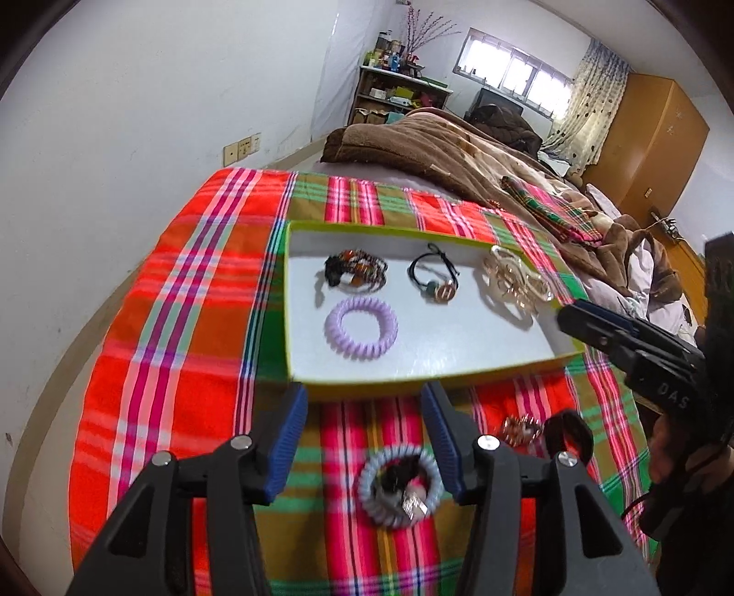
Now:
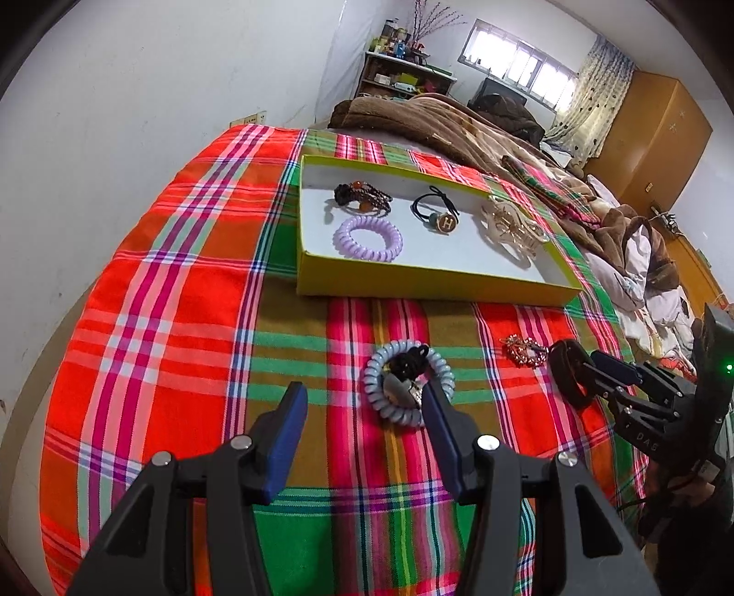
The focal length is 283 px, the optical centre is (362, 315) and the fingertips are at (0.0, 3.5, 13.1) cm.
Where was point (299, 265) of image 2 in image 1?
[288, 369]
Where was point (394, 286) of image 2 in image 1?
[388, 389]
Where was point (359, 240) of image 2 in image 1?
[351, 331]
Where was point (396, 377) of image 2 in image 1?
[387, 493]
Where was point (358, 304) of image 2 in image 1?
[351, 406]
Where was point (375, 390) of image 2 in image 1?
[369, 500]
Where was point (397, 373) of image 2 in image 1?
[389, 487]
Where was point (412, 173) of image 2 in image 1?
[409, 232]
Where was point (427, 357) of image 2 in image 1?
[419, 462]
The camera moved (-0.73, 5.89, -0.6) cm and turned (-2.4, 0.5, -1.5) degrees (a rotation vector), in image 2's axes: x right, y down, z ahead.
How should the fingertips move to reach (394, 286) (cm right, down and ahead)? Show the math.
Same point in image 1: (388, 389)
Lens distortion: small
Corrected for the turn = (388, 389) rotated by (2.4, -0.5, 1.5) degrees = (383, 377)
Disparity in y = 377 - 286 = 91 px
Pixels from centre = 377 - 315 = 62 px
Depth = (focal length · move down - pixels from centre · move ahead) / disparity = (283 · 5.89 - 62 · (-0.6)) / 91 = (1666.87 - (-37.2)) / 91 = 1704.07 / 91 = 18.7 cm
Right of the camera = (x - centre x) · depth / focal length = (394 - 362) · 18.7 / 283 = 2.1 cm
Down from the camera = (y - centre y) · depth / focal length = (286 - 315) · 18.7 / 283 = -1.9 cm
Offset = (right, down, depth) - fingertips = (2.1, -1.9, 18.7) - (0.0, 3.5, 13.1) = (2.1, -5.4, 5.6) cm
Between the fingers? no
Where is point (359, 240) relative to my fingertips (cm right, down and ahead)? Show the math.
Same point in image 1: (351, 331)
Lens distortion: small
Corrected for the turn = (351, 331) rotated by (2.4, -0.5, 1.5) degrees = (348, 319)
Disparity in y = 319 - 240 = 79 px
Pixels from centre = 319 - 315 = 4 px
Depth = (focal length · move down - pixels from centre · move ahead) / disparity = (283 · 5.89 - 4 · (-0.6)) / 79 = (1666.87 - (-2.4)) / 79 = 1669.27 / 79 = 21.1 cm
Right of the camera ≈ -0.2 cm
Down from the camera ≈ -5.8 cm
Offset = (right, down, depth) - fingertips = (-0.2, -5.8, 21.1) - (0.0, 3.5, 13.1) = (-0.2, -9.3, 8.0) cm
Between the fingers? no
